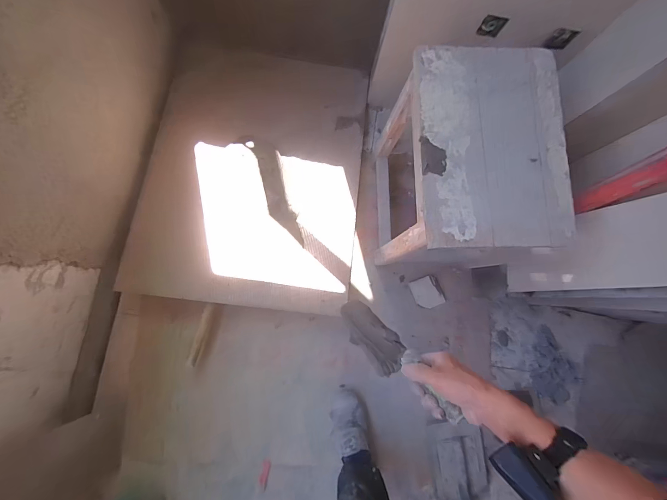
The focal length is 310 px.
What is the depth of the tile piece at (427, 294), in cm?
93.0
